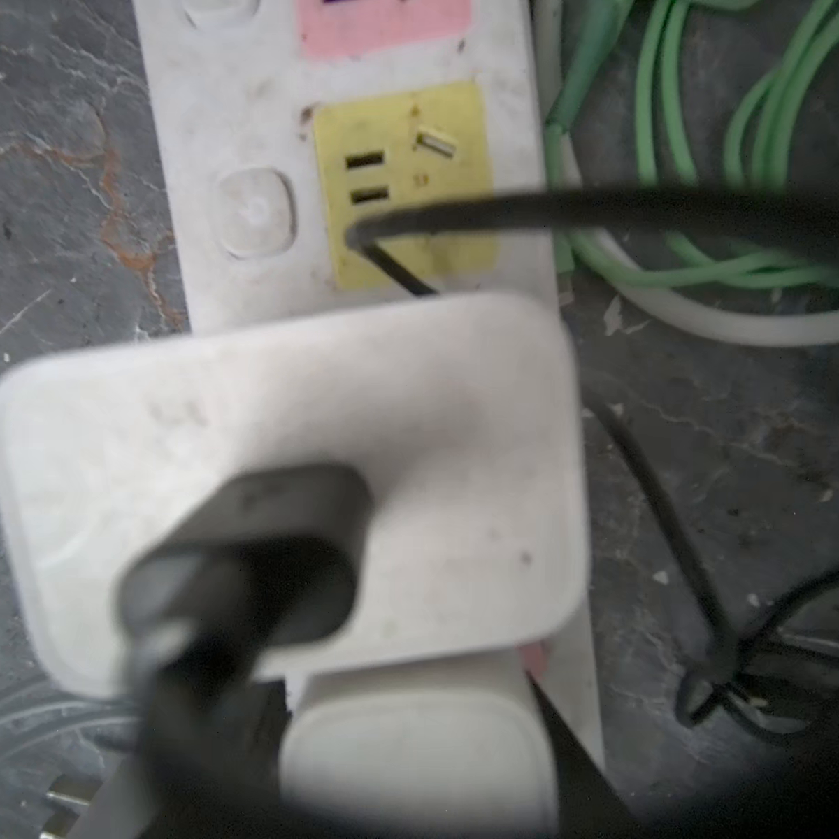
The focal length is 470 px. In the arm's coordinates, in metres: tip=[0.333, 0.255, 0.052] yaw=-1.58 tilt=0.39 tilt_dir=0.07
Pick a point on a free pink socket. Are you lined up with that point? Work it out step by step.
Free pink socket: at (328, 30)
Spot straight below the gripper: (395, 595)
Error right in the image: about -0.012 m
Error up in the image: about 0.121 m
Image right, in the arm's axes = (cos(yaw), sin(yaw)) = (cos(-1.58), sin(-1.58)) = (-0.009, -1.000)
Image up, in the arm's axes = (-sin(yaw), cos(yaw)) = (1.000, -0.009)
Move = error right * image right + error up * image up = -0.012 * (-0.009, -1.000) + 0.121 * (1.000, -0.009) = (0.121, 0.011) m
Goal = tip + move = (0.333, 0.255) + (0.121, 0.011) = (0.454, 0.266) m
Length of the move = sqrt(0.121^2 + 0.011^2) = 0.121 m
Lined up (within 0.02 m)? 0.121 >= 0.02, so no
